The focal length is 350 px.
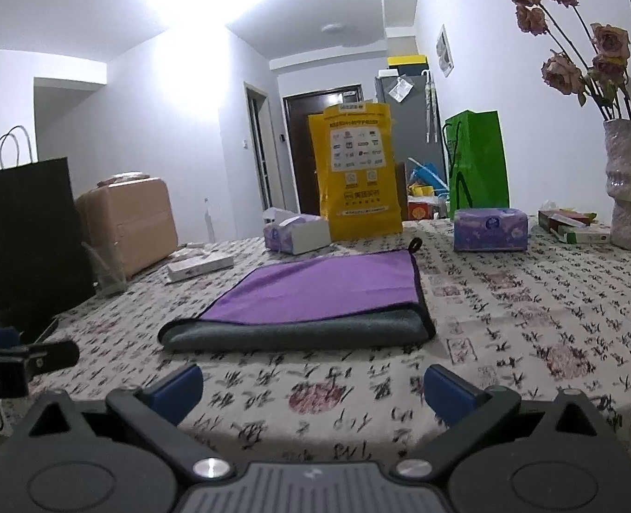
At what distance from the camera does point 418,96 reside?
2971 millimetres

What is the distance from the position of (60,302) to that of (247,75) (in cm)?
387.8

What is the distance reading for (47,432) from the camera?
0.057m

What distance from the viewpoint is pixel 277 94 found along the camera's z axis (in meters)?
4.750

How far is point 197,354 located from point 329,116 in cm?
57.8

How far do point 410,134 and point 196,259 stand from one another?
2892 mm

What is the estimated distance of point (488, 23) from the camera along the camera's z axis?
1.171m

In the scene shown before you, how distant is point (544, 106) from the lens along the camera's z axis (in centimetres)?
90.9

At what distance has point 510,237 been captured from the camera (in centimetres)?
51.7

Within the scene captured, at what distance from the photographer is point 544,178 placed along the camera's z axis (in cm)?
103.3

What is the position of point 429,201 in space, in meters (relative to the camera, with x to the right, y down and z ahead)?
(0.758, -0.376, 2.193)

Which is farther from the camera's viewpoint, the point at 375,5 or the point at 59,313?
the point at 375,5

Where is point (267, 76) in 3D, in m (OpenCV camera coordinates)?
(-0.675, -2.544, 4.367)

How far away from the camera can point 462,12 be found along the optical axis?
1.457m

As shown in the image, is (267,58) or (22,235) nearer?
(22,235)

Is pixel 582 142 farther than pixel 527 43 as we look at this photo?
No

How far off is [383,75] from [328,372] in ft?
11.078

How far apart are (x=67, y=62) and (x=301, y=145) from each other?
3.456 meters

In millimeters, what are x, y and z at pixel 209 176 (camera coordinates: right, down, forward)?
(-978, -755, 3059)

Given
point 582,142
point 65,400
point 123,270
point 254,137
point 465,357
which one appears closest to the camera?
point 65,400

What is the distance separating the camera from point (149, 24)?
2535 mm

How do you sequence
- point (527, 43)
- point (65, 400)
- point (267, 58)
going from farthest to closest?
point (267, 58)
point (527, 43)
point (65, 400)

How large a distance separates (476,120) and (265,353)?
0.635m
